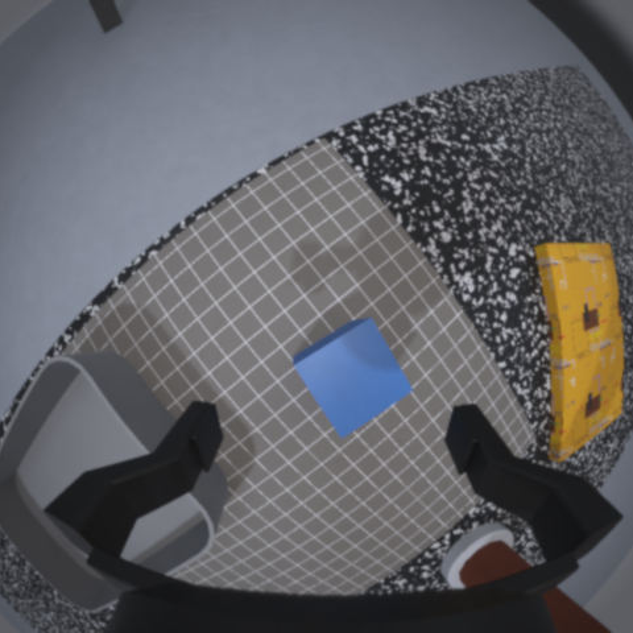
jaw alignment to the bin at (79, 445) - left: 23 centimetres, down: 9 centimetres
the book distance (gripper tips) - 31 centimetres
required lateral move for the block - right
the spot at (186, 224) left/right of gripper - left
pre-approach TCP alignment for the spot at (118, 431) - left: 18 centimetres, down: 8 centimetres
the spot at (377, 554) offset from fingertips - right: 4 centimetres, down: 22 centimetres, forward: 5 centimetres
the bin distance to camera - 17 centimetres
